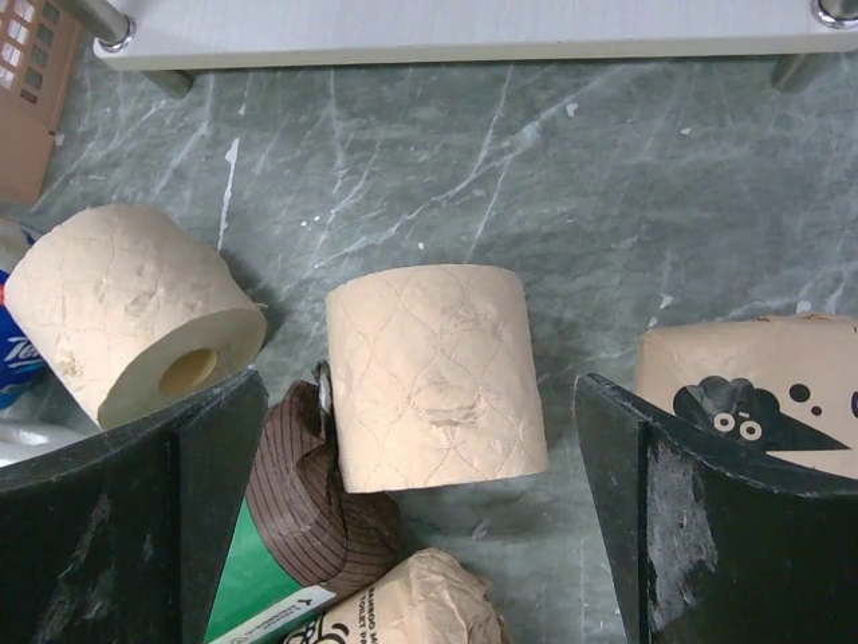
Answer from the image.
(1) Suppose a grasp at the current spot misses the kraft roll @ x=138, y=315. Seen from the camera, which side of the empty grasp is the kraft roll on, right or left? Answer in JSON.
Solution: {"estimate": "left"}
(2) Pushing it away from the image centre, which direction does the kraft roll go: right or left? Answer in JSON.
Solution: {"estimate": "left"}
